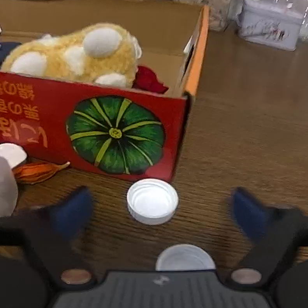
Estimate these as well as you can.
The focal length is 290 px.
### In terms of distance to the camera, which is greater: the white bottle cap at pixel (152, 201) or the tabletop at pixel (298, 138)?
tabletop

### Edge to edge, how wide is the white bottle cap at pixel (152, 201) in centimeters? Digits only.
3

